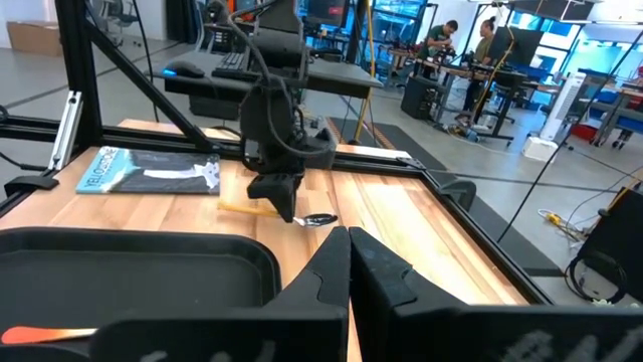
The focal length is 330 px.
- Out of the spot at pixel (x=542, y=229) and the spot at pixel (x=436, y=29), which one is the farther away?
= spot at pixel (x=436, y=29)
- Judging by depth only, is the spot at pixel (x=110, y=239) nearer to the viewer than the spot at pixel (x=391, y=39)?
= yes
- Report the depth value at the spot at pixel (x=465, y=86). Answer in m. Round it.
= 4.6
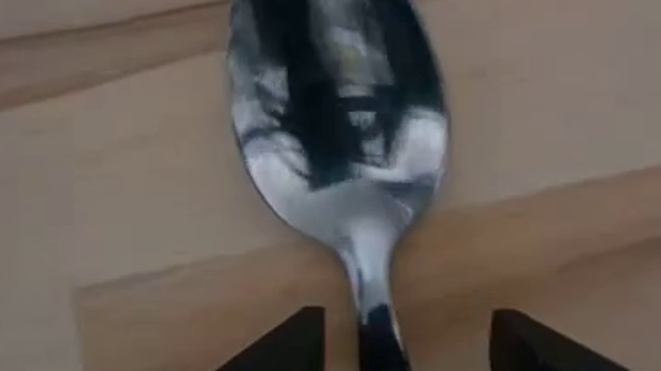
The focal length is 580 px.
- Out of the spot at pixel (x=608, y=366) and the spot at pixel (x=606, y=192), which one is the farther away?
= spot at pixel (x=606, y=192)
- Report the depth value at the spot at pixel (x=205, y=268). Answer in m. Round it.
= 0.1
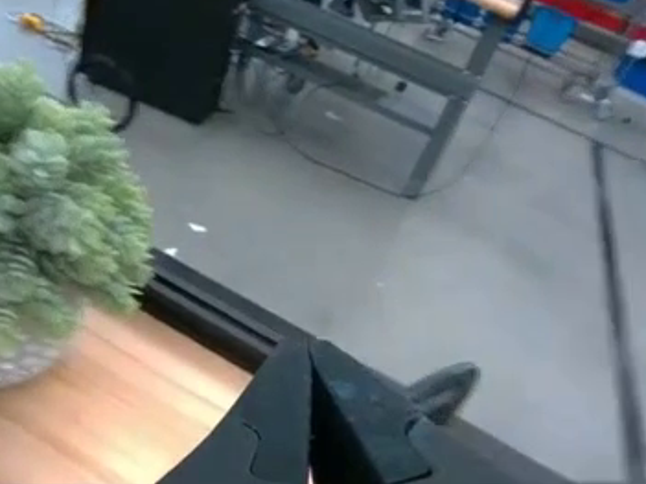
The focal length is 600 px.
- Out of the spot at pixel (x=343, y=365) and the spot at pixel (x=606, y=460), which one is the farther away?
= spot at pixel (x=606, y=460)
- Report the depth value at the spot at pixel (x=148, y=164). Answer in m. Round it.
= 2.1
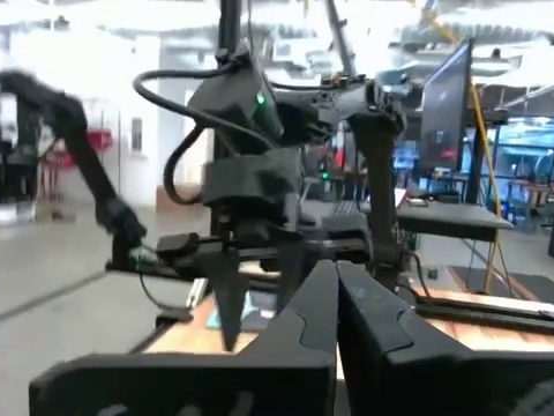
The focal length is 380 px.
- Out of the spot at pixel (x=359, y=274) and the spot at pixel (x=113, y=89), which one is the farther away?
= spot at pixel (x=113, y=89)
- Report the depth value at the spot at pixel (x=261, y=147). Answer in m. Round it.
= 0.3
